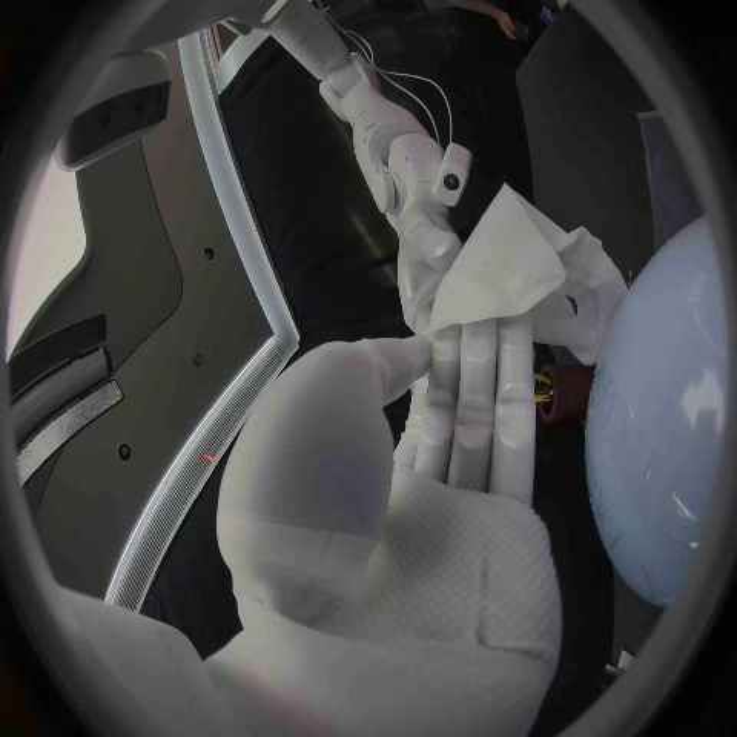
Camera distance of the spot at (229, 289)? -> 1.3 m
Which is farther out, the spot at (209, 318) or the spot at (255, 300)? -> The spot at (255, 300)
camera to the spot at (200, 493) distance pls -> 1.0 m
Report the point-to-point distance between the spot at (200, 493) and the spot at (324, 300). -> 1.4 m
